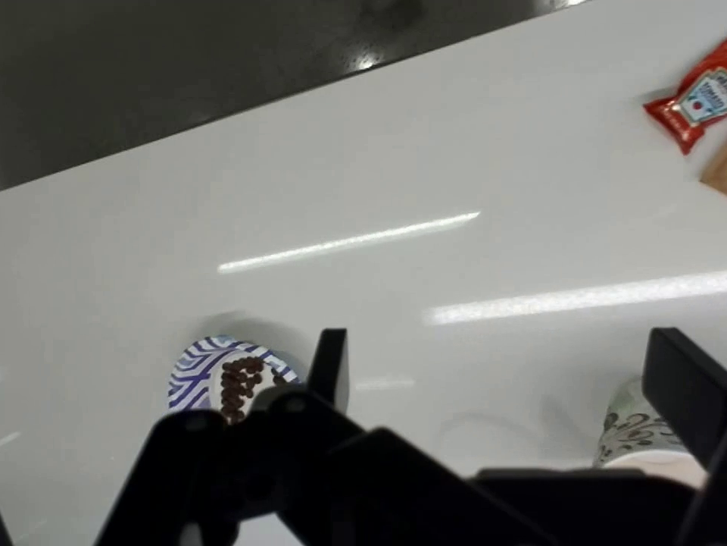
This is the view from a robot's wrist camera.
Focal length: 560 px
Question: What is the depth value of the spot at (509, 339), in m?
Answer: 0.397 metres

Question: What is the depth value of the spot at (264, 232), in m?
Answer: 0.461 metres

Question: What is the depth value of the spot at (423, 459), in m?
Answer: 0.090 metres

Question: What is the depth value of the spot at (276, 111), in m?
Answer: 0.427 metres

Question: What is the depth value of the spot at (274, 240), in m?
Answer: 0.459 metres

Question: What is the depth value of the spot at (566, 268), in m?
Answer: 0.366 metres

